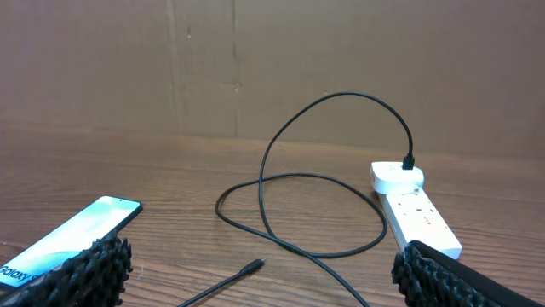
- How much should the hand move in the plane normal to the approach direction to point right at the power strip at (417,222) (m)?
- In the gripper's own frame, pointing the fingers straight at the power strip at (417,222) calls for a shift of 0.183 m to the right and 0.151 m down.
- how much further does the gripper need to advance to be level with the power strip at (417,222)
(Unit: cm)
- Roughly 20.6 cm ahead of the tips.
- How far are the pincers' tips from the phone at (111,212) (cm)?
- Roughly 36.7 cm.
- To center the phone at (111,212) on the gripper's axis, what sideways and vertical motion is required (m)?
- In the tool frame, pointing the fingers straight at the phone at (111,212) calls for a shift of 0.224 m to the left and 0.165 m down.
